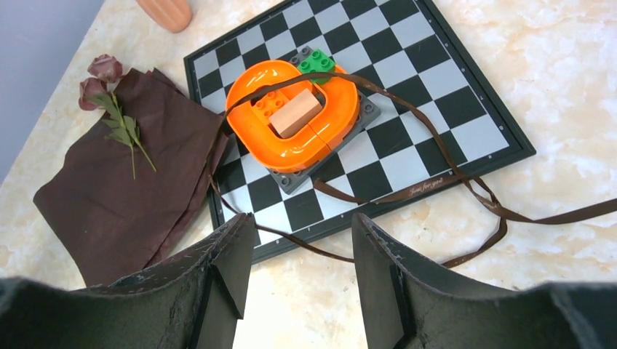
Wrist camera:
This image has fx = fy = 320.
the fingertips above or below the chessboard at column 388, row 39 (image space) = Below
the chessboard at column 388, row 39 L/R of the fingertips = Right
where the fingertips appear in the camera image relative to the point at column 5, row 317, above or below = Above
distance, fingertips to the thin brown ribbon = 0.165 m
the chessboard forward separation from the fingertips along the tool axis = 0.258 m
